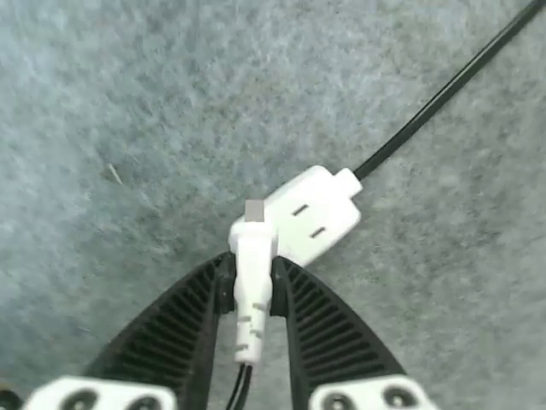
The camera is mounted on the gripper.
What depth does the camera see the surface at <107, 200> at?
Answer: 6.5in
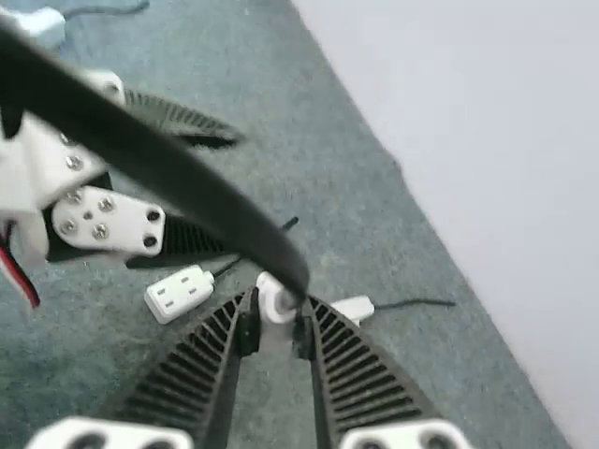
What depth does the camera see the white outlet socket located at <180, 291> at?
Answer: 13.6in
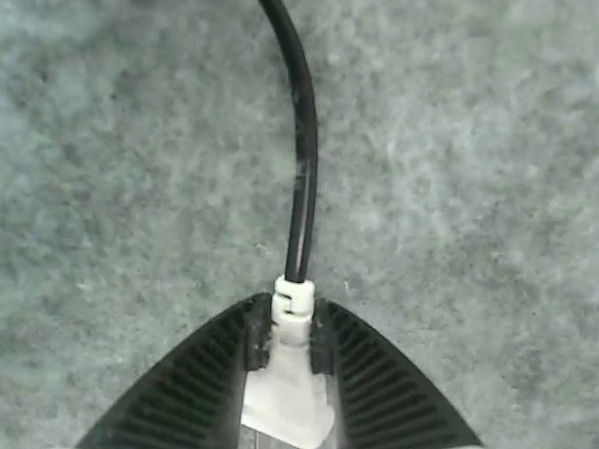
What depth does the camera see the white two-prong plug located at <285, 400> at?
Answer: 4.9in
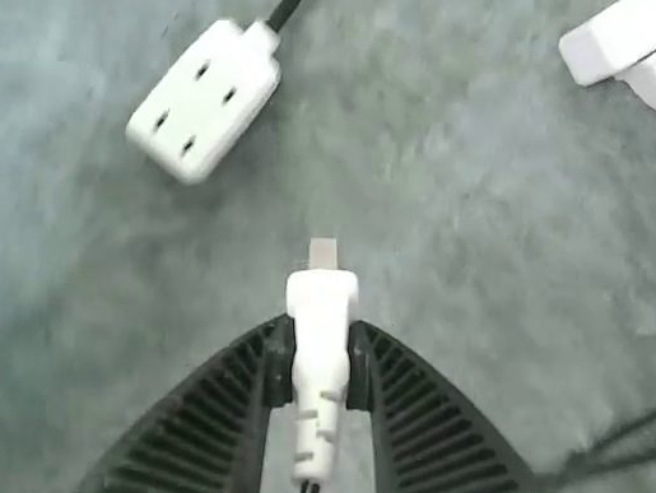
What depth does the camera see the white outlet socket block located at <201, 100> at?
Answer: 7.8in
